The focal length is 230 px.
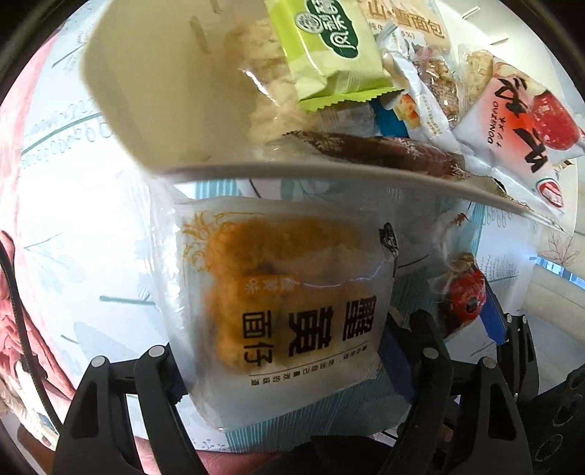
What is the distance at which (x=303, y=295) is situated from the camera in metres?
0.08

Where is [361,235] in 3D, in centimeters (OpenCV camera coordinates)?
(3.0, -0.5, 9.2)

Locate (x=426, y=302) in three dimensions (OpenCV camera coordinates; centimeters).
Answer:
(11.3, 4.6, 16.2)

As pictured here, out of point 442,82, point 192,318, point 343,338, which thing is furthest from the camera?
point 442,82

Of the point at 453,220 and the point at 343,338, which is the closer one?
the point at 343,338

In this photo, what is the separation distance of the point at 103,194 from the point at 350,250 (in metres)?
0.15

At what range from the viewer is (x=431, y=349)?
0.07m

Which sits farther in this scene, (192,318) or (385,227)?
(385,227)

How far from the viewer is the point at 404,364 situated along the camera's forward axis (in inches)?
2.80

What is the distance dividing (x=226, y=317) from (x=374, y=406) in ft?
0.79

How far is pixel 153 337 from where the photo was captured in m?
0.14

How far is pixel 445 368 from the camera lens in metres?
0.06

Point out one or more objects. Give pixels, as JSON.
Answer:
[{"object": "pink cloth", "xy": [6, 326]}, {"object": "white snack bin", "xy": [153, 109]}]

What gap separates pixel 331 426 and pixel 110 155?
33.2cm

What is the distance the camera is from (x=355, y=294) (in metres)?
0.09

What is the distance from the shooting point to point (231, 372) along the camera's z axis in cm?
6.8

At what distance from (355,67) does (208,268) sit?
0.448 ft

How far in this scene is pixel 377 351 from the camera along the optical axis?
0.323ft
